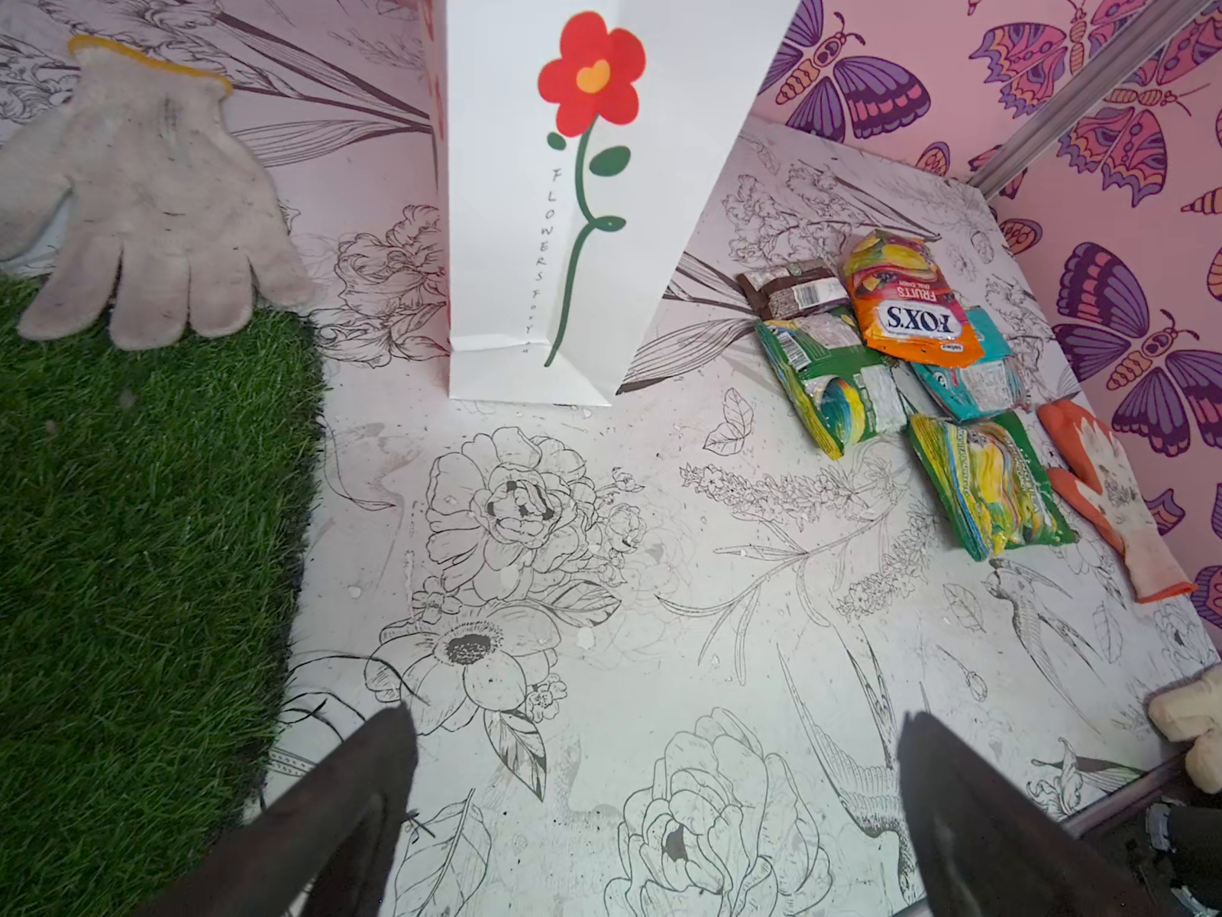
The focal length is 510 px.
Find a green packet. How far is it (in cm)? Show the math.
Pixel: (832, 374)
Edge pixels: (807, 316), (869, 439)
Size in pixels = √((869 − 807)² + (439 − 316)²) = 138 px
Real size ≈ 11.9 cm
Distance = focal length × real size / size in pixels = 510 × 11.9 / 138 = 44.0 cm
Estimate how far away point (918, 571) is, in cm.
43.9
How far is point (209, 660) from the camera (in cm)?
23.3
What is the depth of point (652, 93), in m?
0.19
